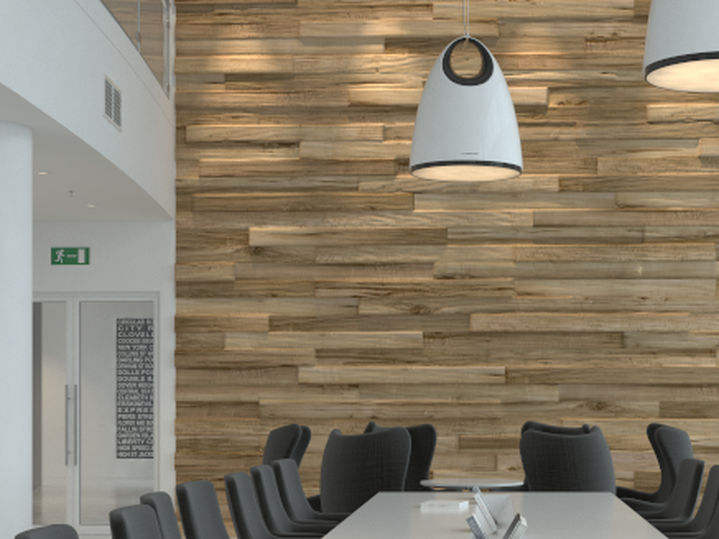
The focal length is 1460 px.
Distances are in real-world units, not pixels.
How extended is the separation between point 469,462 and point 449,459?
0.64 ft

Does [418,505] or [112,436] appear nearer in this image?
[418,505]

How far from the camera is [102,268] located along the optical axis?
48.1 feet

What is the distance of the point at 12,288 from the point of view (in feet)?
31.1

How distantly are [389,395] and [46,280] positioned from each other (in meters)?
3.56

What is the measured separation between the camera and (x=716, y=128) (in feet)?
45.8

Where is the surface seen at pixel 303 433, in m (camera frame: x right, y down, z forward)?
(-0.44, 1.30, 11.58)

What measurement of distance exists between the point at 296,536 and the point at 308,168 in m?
7.11

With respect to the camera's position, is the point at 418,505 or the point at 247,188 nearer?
the point at 418,505

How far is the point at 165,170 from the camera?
1392 cm

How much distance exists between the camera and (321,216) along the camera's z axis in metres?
14.4

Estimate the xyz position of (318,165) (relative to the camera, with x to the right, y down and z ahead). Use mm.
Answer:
(-389, -1005, 14421)

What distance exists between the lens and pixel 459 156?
10.9 meters

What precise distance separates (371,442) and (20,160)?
2.91 m

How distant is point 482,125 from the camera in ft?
36.1

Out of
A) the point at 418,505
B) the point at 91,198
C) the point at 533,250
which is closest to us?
the point at 418,505

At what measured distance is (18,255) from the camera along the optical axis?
9549 millimetres

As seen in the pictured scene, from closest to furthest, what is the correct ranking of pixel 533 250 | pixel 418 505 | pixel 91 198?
pixel 418 505 → pixel 91 198 → pixel 533 250

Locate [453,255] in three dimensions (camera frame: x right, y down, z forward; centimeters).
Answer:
(91, -13, 1420)

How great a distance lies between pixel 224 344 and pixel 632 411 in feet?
13.2

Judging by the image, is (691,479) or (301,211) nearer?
(691,479)

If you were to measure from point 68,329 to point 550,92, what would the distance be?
5.28 meters

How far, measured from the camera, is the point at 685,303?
1388 cm
